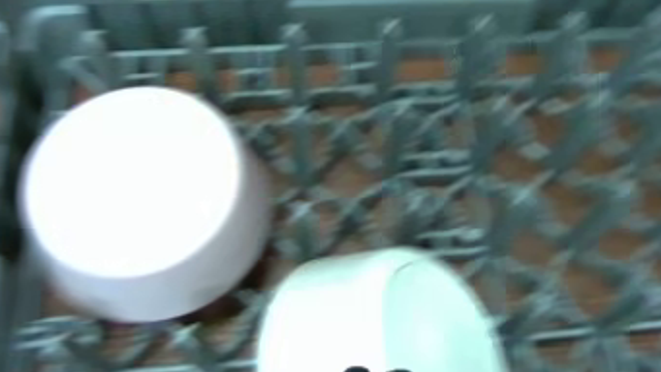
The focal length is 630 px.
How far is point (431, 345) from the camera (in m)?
0.261
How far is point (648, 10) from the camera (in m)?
0.428
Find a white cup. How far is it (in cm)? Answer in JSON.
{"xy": [142, 177], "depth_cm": 29.0}
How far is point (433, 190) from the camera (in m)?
0.392
